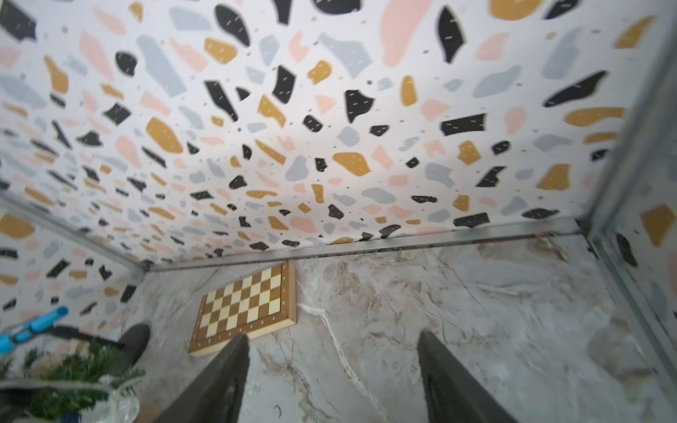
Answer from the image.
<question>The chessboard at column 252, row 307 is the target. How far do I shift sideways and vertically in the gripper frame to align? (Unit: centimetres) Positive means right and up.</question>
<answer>-17.0, -29.8</answer>
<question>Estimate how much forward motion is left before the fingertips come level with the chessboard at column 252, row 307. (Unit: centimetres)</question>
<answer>29.0</answer>
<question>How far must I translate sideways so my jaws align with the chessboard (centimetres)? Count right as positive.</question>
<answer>-17.0</answer>
